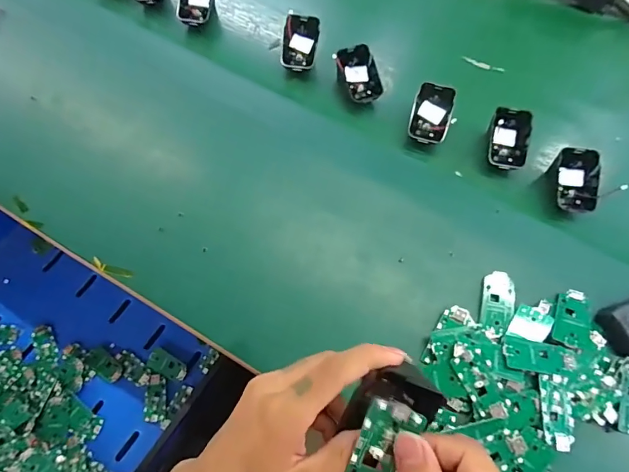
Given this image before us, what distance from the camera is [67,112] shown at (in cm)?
50.4

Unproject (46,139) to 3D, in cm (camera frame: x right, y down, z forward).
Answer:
(-31.8, -11.3, 48.5)

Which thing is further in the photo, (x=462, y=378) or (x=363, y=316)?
(x=363, y=316)

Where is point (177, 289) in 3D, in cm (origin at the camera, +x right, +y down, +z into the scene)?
(-14.5, 5.7, 42.7)

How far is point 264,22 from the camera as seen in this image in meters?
0.602

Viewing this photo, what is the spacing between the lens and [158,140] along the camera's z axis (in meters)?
0.487

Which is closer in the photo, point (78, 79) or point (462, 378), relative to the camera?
point (462, 378)

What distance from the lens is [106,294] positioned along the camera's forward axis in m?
0.641

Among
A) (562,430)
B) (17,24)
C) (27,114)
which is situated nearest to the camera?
(562,430)

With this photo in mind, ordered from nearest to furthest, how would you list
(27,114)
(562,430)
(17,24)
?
(562,430), (27,114), (17,24)

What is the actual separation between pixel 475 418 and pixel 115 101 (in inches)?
20.76

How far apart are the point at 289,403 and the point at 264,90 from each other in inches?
16.83

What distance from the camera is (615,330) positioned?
41.4 cm

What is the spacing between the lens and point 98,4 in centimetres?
60.2

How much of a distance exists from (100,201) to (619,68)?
0.766 meters

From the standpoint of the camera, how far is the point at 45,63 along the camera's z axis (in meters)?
0.530

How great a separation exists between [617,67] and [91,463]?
96.0 cm

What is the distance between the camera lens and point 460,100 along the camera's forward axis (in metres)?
0.555

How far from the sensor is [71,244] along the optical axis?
43.9cm

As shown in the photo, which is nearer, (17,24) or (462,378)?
(462,378)

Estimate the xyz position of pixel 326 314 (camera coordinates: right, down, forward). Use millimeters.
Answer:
(11, 82, 426)

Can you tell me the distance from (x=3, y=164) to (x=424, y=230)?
0.491 meters

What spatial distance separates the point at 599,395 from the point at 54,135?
632mm
